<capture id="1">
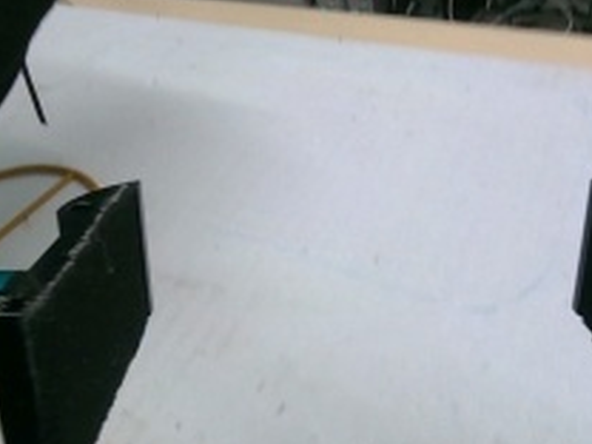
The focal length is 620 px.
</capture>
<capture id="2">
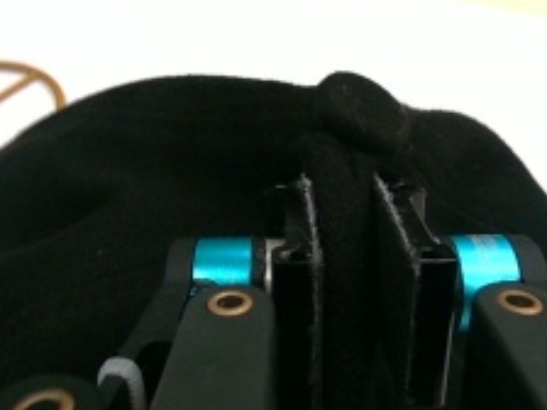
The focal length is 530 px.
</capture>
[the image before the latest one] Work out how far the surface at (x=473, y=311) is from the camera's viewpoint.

Close to 10.8 in.

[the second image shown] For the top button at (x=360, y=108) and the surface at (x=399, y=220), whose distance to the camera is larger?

Looks like the top button at (x=360, y=108).

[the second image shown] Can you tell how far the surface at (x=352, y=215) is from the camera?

Roughly 4.1 in from the viewpoint.

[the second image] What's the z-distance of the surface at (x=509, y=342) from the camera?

The depth is 2.4 in.

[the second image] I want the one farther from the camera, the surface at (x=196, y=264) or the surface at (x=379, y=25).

The surface at (x=379, y=25) is the farther one.

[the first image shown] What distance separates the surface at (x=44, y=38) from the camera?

Roughly 23.3 in.

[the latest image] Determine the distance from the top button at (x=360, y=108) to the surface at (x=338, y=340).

It comes to 2.5 in.

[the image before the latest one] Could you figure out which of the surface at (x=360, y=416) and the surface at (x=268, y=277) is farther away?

The surface at (x=268, y=277), I'd say.

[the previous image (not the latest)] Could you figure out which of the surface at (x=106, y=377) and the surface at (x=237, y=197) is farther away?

The surface at (x=237, y=197) is farther.

